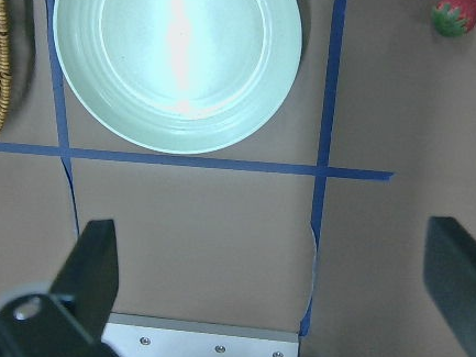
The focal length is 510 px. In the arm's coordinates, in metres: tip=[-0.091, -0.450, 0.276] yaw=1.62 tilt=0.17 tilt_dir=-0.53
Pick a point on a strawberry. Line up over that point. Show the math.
Strawberry: at (455, 15)
Spot straight below the gripper: (284, 41)
Offset right in the picture ≈ 0.122 m
Offset up in the picture ≈ 0.022 m
Picture right, in the arm's axes = (cos(yaw), sin(yaw)) = (cos(1.62), sin(1.62)) = (-0.049, 0.999)
Picture up, in the arm's axes = (-sin(yaw), cos(yaw)) = (-0.999, -0.049)
Move = offset right × picture right + offset up × picture up = 0.122 × (-0.049, 0.999) + 0.022 × (-0.999, -0.049) = (-0.028, 0.121) m
New position = tip + move = (-0.091, -0.450) + (-0.028, 0.121) = (-0.119, -0.329) m
Length of the move = √((-0.028)² + 0.121²) = 0.124 m
Lined up to begin with (within 0.02 m)? 0.124 ≥ 0.02, so no
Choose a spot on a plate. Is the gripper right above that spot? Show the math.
Plate: at (178, 37)
Spot straight below the gripper: (284, 41)
Offset right in the picture ≈ -0.087 m
Offset up in the picture ≈ 0.000 m
Picture right, in the arm's axes = (cos(yaw), sin(yaw)) = (cos(1.62), sin(1.62)) = (-0.049, 0.999)
Picture up, in the arm's axes = (-sin(yaw), cos(yaw)) = (-0.999, -0.049)
Move = offset right × picture right + offset up × picture up = -0.087 × (-0.049, 0.999) + 0.000 × (-0.999, -0.049) = (0.004, -0.087) m
New position = tip + move = (-0.091, -0.450) + (0.004, -0.087) = (-0.087, -0.537) m
Length of the move = √(0.004² + (-0.087)²) = 0.087 m
Lined up (within 0.02 m)? 0.087 ≥ 0.02, so no
